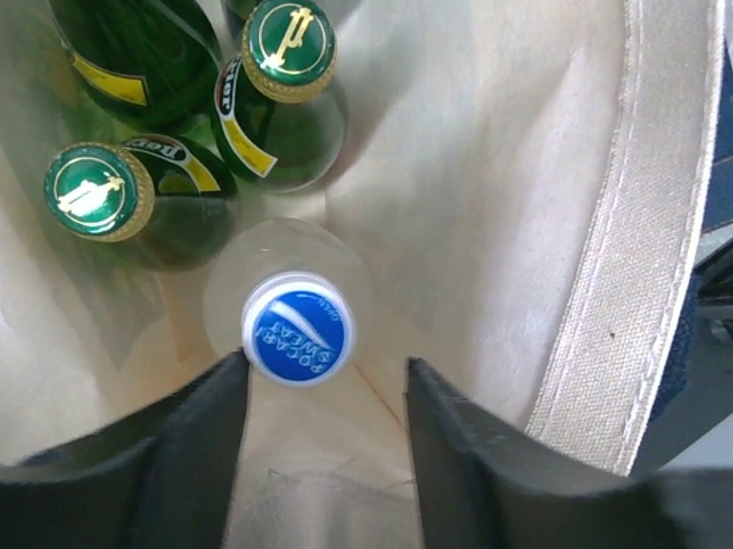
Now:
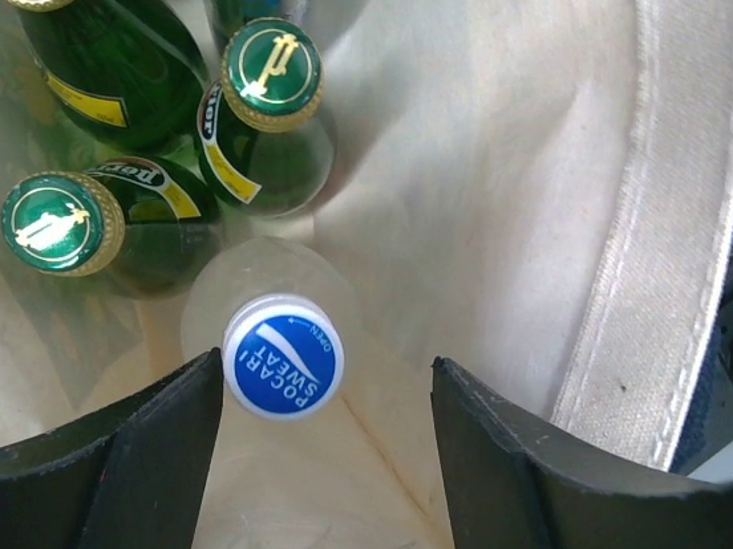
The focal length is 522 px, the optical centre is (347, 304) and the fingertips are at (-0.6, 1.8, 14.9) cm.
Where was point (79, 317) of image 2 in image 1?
[109, 287]
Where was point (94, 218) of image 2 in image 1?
[129, 185]
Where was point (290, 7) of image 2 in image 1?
out of view
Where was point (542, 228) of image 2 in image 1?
[539, 191]
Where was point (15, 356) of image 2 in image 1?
[67, 315]
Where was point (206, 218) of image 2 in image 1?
[224, 193]
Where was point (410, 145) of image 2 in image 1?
[417, 118]
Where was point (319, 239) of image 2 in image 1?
[330, 214]
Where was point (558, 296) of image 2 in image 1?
[554, 253]
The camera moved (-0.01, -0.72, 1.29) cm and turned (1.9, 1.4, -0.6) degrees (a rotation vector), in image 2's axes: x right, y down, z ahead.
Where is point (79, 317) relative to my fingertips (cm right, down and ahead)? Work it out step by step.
Same point in image 1: (109, 287)
Lens distortion: small
Corrected for the turn = (109, 287) rotated by (-1.9, -1.4, 0.6) degrees = (94, 302)
Parallax in x = 94 - 79 = 15 px
Pixels from centre = 94 - 347 = -253 px
Depth = (focal length * move right - pixels from centre * move ahead) / parallax = (522 * (-0.01) - (-253) * 1.29) / 15 = (-5.22 - (-326.37)) / 15 = 321.15 / 15 = 21.4 cm
Right of the camera = (x - centre x) * depth / focal length = (79 - 347) * 21.4 / 522 = -11.0 cm
Down from the camera = (y - centre y) * depth / focal length = (317 - 304) * 21.4 / 522 = 0.5 cm
From the fingertips = (right, down, depth) - fingertips = (-11.0, 0.5, 21.4) - (-0.6, 1.8, 14.9) = (-10.4, -1.3, 6.5) cm
Between the fingers? no
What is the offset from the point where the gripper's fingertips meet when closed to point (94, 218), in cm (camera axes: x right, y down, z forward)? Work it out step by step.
Same point in image 1: (129, 185)
Lens distortion: small
Corrected for the turn = (129, 185) rotated by (-1.9, -1.4, 0.6) degrees = (117, 200)
Parallax in x = 117 - 94 = 23 px
Pixels from centre = 117 - 347 = -230 px
Depth = (focal length * move right - pixels from centre * move ahead) / parallax = (522 * (-0.01) - (-230) * 1.29) / 23 = (-5.22 - (-296.7)) / 23 = 291.48 / 23 = 12.7 cm
Right of the camera = (x - centre x) * depth / focal length = (94 - 347) * 12.7 / 522 = -6.2 cm
Down from the camera = (y - centre y) * depth / focal length = (218 - 304) * 12.7 / 522 = -2.1 cm
From the fingertips = (right, down, depth) - fingertips = (-6.2, -2.1, 12.7) - (-0.6, 1.8, 14.9) = (-5.6, -3.9, -2.2) cm
Between the fingers? no
